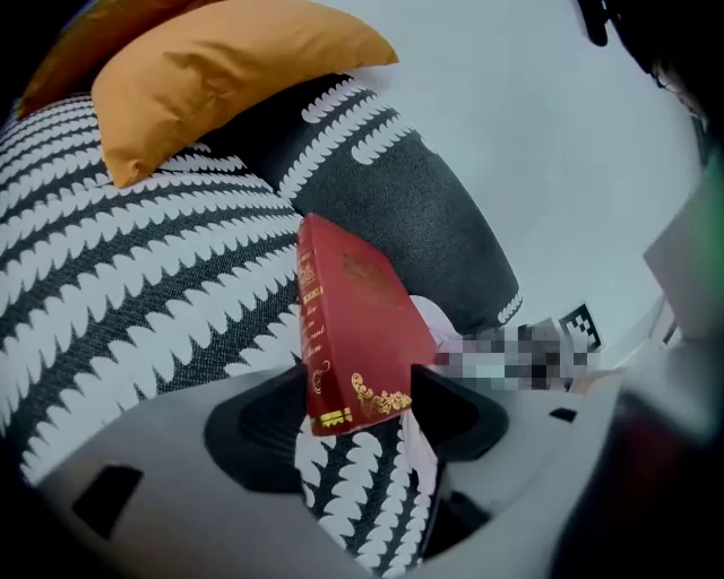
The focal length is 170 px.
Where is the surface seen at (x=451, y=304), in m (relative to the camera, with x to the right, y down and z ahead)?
(0.209, 0.042, 0.371)

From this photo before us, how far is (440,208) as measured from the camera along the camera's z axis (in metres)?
0.299

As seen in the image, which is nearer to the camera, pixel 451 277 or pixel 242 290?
pixel 242 290

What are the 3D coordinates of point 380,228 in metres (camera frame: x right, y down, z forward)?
(0.035, -0.109, 0.311)

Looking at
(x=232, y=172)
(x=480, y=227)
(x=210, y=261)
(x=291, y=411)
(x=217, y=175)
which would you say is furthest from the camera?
(x=480, y=227)

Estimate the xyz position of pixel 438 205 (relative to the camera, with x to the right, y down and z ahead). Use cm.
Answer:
(14.7, -15.8, 29.6)

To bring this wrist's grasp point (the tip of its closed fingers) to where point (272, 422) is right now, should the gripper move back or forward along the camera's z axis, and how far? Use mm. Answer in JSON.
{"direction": "back", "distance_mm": 57}

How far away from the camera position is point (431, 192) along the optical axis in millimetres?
287

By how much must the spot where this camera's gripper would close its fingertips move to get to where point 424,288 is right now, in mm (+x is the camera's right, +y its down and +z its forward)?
(127, -49, 246)

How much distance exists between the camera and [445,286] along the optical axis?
1.162 feet

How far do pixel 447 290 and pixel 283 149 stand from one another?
0.442m

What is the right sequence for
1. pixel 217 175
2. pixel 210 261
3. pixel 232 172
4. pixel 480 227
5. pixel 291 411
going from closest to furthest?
pixel 291 411, pixel 210 261, pixel 217 175, pixel 232 172, pixel 480 227

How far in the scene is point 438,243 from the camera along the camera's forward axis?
32.1 centimetres

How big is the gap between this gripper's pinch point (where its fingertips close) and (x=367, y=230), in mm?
259

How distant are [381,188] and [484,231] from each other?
255 mm

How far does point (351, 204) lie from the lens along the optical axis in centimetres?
29.6

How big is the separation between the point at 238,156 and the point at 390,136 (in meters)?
0.310

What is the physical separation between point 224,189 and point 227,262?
0.474 feet

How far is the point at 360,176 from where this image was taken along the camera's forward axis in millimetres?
275

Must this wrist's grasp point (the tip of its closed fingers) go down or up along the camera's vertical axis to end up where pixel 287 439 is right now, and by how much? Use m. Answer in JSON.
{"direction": "down", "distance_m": 0.019}

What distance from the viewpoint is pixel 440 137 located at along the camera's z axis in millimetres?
278

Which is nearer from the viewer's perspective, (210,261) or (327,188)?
(210,261)

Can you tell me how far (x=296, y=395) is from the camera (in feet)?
0.242

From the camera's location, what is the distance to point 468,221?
1.029ft

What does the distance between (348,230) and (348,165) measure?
119 millimetres

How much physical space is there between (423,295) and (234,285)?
0.339m
